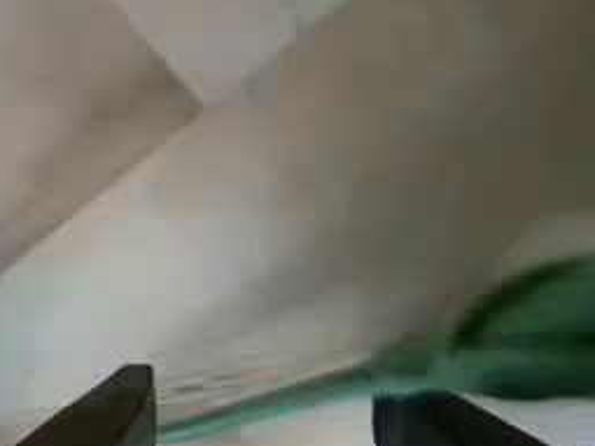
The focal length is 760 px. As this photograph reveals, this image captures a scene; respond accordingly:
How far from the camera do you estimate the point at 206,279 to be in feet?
0.378

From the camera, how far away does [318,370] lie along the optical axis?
118 mm

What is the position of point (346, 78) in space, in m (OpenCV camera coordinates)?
(0.004, -0.014, 0.075)

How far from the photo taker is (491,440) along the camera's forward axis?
0.268 feet

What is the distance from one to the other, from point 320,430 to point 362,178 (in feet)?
0.204

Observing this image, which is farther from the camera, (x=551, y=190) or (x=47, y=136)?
(x=47, y=136)

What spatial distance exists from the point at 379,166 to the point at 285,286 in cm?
3.1

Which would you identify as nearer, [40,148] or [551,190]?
[551,190]

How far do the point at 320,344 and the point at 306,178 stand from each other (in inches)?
1.29

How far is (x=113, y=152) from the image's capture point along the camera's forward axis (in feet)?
0.344

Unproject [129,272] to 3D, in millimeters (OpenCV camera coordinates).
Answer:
(-28, 8, 125)

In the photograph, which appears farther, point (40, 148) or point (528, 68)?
point (40, 148)

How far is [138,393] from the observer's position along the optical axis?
8.8 cm

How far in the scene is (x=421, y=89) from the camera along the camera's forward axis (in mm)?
74

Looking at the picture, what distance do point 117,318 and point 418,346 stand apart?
0.062 metres

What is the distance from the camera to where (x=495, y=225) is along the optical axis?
8.2cm

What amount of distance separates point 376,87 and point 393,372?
5.0 centimetres

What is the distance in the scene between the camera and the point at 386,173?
0.082 metres

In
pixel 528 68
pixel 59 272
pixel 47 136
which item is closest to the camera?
pixel 528 68

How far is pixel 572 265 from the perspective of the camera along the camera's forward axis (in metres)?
0.083

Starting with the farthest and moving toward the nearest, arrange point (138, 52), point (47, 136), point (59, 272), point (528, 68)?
point (59, 272) > point (47, 136) > point (138, 52) > point (528, 68)

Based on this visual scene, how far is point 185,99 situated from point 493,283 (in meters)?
0.041

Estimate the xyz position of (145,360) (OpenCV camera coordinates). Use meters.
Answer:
(-0.030, 0.027, 0.144)
